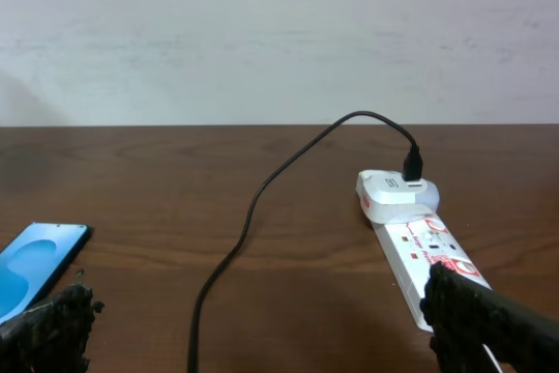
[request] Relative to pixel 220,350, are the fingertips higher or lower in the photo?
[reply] higher
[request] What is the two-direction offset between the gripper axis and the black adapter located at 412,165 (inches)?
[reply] right: 6.3 inches and down: 1.8 inches
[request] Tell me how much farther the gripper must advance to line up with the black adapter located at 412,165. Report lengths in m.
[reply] 0.230 metres
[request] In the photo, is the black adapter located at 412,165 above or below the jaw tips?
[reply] above
